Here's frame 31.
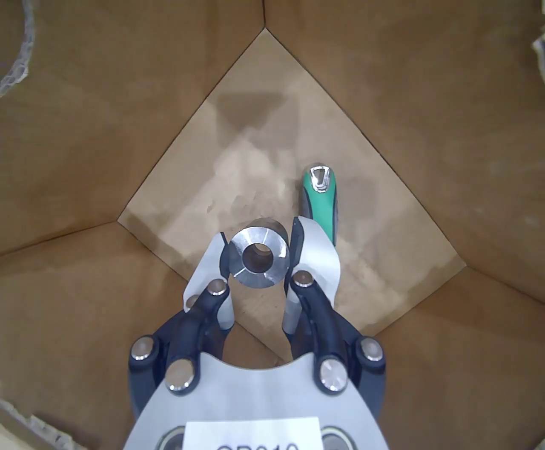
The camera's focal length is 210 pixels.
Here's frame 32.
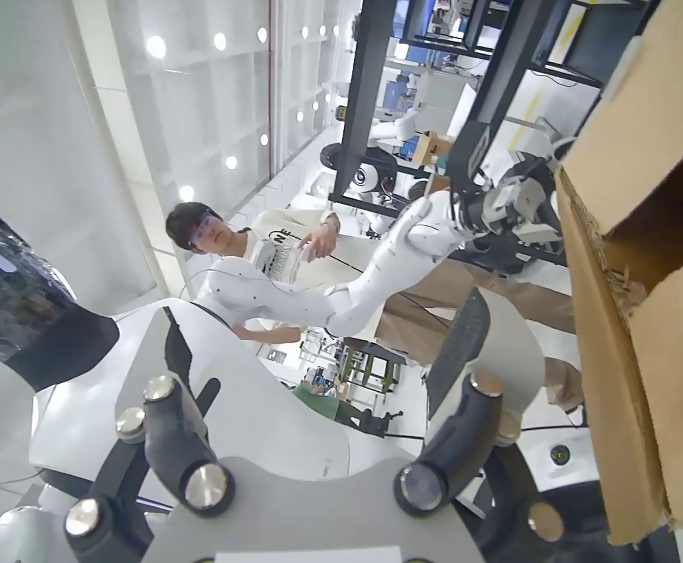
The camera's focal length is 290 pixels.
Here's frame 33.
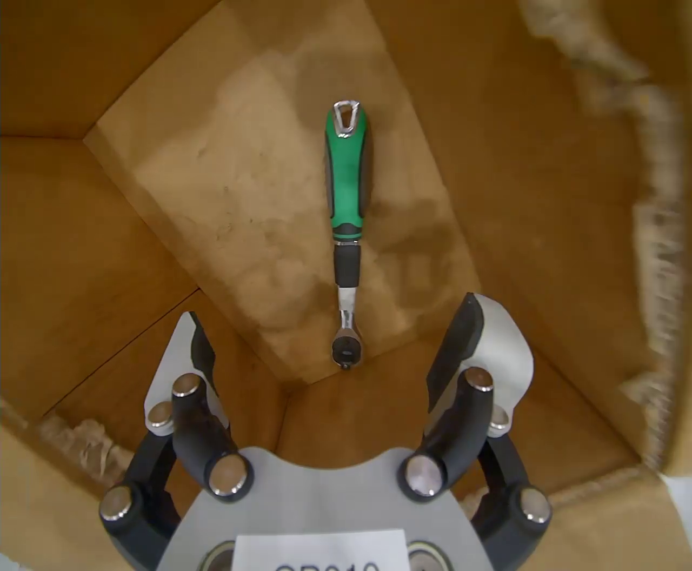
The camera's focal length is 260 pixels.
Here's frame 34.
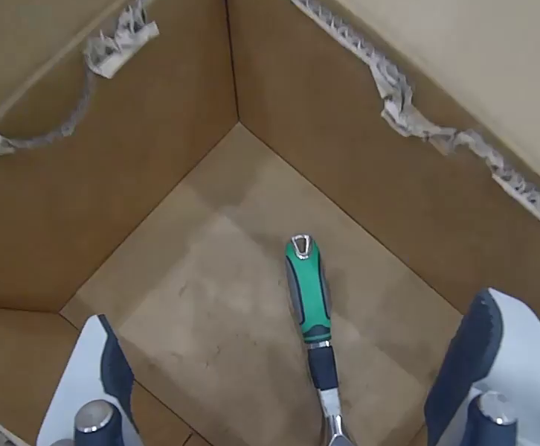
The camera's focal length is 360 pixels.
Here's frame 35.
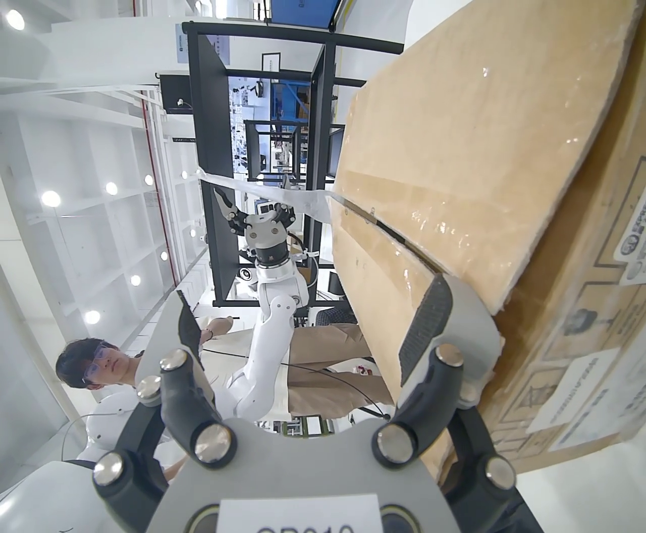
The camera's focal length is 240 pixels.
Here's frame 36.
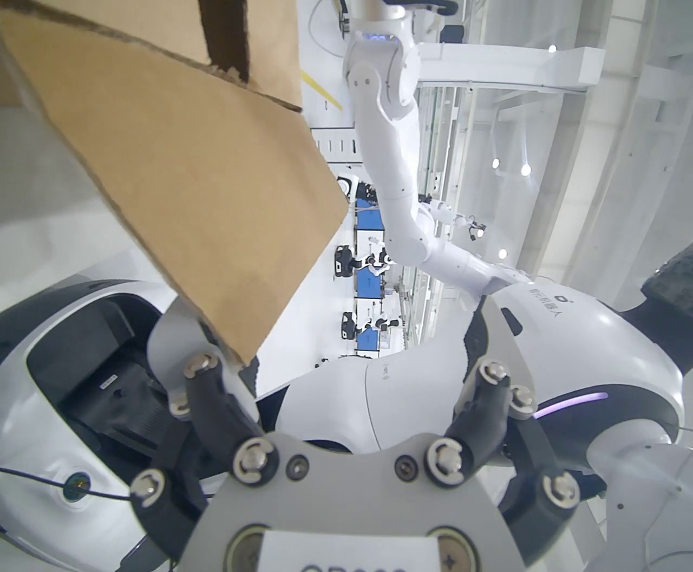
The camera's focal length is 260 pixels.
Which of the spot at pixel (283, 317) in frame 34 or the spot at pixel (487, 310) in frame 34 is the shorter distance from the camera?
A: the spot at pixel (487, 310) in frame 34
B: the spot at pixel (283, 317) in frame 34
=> A
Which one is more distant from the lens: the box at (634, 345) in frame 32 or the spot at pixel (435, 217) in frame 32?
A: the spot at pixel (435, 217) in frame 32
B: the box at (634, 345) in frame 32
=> A
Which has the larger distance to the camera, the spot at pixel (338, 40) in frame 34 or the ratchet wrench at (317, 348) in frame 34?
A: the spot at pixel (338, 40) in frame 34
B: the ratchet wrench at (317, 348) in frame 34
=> B
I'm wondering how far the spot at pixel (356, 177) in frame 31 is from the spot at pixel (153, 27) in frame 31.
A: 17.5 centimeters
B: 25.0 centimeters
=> A
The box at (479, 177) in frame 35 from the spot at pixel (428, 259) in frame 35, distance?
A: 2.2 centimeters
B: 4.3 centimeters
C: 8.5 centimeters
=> B
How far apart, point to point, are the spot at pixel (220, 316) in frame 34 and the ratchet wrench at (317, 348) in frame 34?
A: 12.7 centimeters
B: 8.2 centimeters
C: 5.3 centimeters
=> B
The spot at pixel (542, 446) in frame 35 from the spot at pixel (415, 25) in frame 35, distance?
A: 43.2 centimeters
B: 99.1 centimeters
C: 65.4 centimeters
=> C
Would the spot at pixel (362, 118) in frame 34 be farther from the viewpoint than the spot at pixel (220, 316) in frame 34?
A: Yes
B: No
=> B
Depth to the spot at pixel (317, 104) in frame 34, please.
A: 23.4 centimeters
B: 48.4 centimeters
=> A
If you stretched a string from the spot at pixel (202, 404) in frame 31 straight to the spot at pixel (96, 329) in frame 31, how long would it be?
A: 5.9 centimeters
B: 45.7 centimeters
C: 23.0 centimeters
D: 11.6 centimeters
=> D
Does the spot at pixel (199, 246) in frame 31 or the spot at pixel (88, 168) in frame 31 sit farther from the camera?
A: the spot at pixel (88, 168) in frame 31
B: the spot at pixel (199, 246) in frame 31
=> B
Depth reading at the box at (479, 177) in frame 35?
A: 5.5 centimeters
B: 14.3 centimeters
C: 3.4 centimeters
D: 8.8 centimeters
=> D
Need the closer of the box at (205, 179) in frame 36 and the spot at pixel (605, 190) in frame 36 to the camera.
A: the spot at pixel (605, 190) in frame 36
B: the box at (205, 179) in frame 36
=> B
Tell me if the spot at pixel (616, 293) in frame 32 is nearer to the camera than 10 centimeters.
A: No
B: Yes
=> A
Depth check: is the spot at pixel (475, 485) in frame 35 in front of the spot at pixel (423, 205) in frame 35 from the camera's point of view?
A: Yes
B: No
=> A
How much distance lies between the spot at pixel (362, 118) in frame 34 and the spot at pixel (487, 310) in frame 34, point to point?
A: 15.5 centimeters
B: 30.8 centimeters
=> A
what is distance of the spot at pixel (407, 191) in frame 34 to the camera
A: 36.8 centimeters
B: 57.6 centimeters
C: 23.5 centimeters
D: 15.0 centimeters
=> C
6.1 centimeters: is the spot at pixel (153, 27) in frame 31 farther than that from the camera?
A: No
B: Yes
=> B
